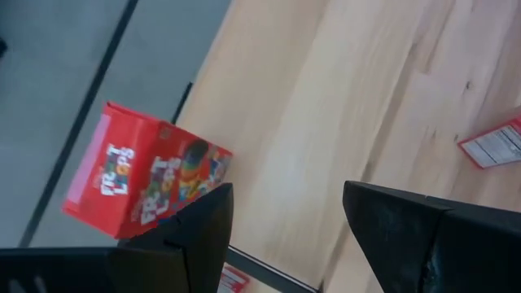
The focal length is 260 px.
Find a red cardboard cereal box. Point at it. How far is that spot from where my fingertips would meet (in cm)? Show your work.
Where the fingertips would meet: pixel (287, 195), depth: about 11.0 cm
Red cardboard cereal box: pixel (151, 167), depth: about 15.5 cm
Forward = object depth - fingertip depth = 15.5 - 11.0 = 4.5 cm
Right of the fingertips: about -7.6 cm
Down from the fingertips: about -0.8 cm
Distance = sqrt(forward^2 + right^2 + down^2) = sqrt(4.5^2 + (-7.6)^2 + (-0.8)^2) = 8.9 cm
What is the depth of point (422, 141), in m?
0.36
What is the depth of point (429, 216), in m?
0.06
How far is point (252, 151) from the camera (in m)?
0.26
